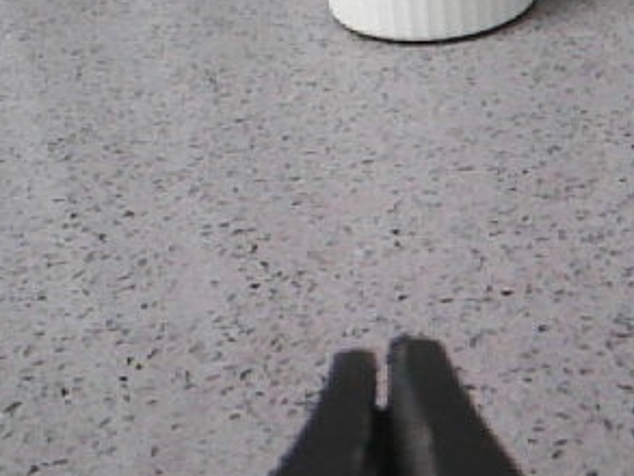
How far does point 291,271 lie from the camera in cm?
25.7

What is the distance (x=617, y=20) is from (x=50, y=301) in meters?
0.21

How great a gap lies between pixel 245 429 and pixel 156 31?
0.692 ft

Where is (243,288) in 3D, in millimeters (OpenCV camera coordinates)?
(-17, 12, 254)

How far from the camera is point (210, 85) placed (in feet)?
1.14

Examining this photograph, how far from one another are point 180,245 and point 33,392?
0.06m

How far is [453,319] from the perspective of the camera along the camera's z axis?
236mm

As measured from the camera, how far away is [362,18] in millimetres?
358

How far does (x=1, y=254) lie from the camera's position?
0.28 m

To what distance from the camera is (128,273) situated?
0.871 ft

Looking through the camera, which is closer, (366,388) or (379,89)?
(366,388)

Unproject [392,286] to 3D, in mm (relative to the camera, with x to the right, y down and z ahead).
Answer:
(18, 11, 248)

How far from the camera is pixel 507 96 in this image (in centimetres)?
31.7

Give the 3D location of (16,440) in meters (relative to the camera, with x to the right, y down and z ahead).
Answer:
(-0.060, 0.040, 0.224)

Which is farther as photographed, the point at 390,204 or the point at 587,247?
the point at 390,204

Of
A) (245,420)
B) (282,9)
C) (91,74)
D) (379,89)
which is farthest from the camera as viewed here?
(282,9)

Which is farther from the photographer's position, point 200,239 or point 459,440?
point 200,239

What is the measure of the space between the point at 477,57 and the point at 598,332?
141mm

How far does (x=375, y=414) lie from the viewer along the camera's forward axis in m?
0.10

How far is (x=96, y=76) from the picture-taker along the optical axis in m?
0.36

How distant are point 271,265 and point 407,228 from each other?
0.04 m

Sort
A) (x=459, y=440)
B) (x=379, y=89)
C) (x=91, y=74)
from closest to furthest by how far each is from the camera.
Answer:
(x=459, y=440), (x=379, y=89), (x=91, y=74)

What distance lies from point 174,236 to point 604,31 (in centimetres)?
16.4
